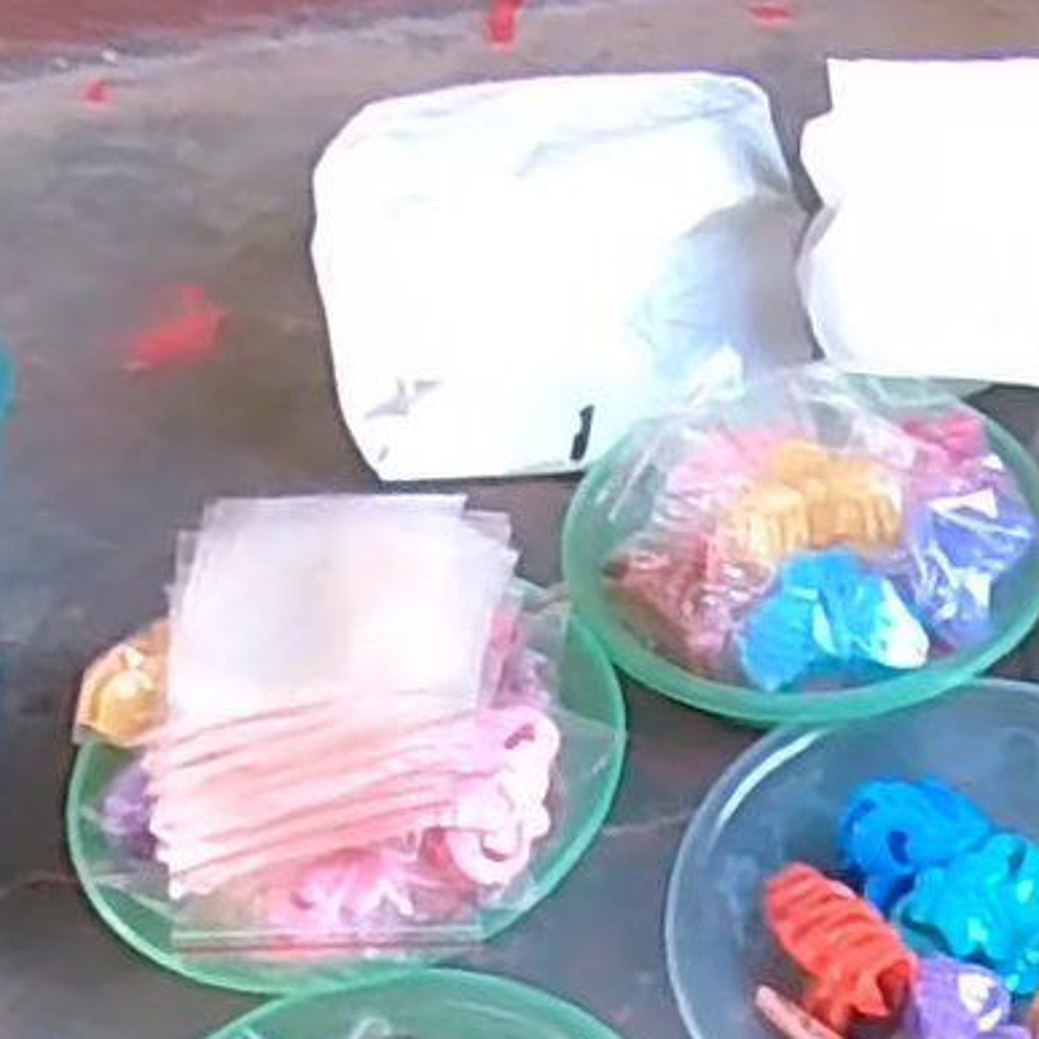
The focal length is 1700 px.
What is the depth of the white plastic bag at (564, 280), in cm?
103.6
